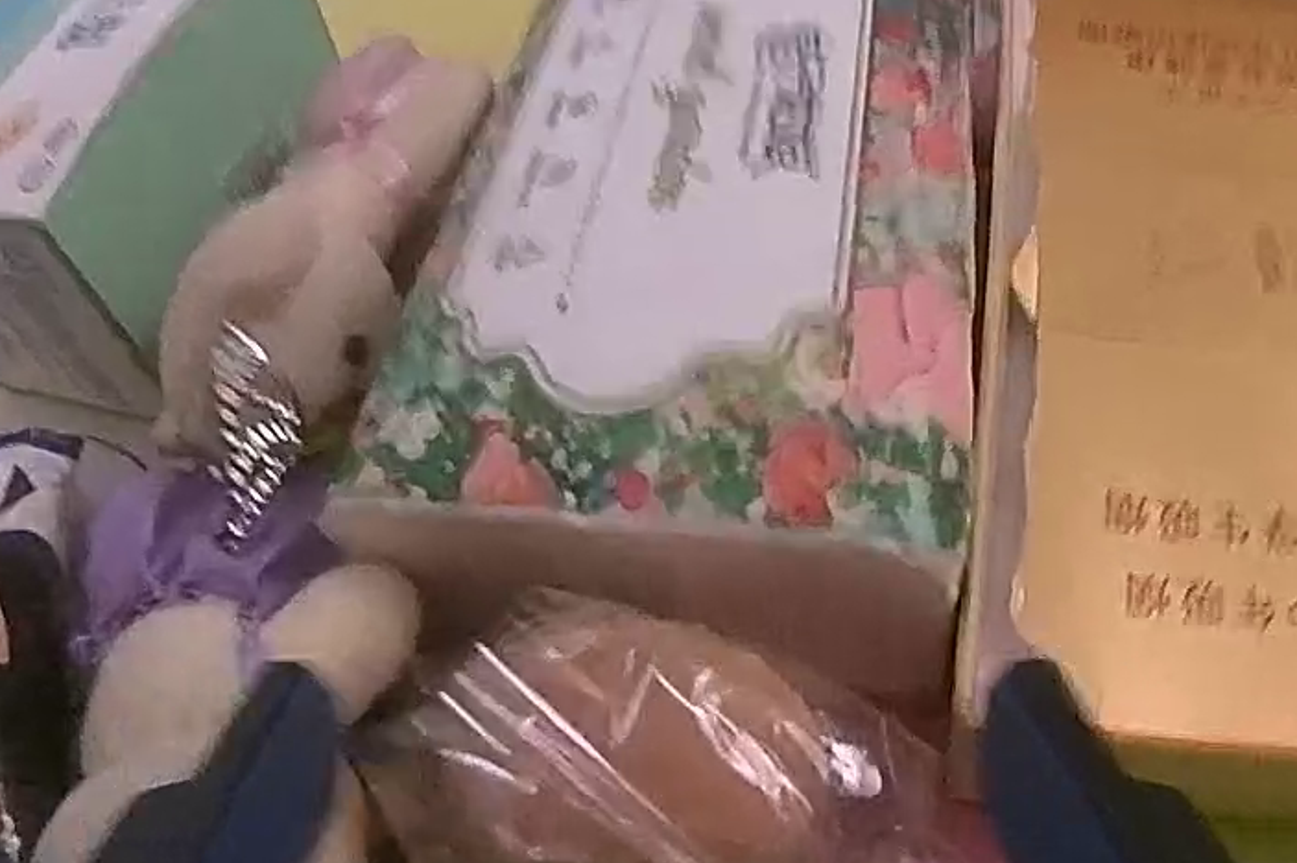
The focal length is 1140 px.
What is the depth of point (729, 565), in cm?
13.7
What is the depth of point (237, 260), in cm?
16.3
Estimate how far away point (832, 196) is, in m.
0.159
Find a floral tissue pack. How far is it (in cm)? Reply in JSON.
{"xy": [681, 360], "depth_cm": 14.4}
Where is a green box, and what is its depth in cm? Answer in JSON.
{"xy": [148, 102], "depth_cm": 19.7}
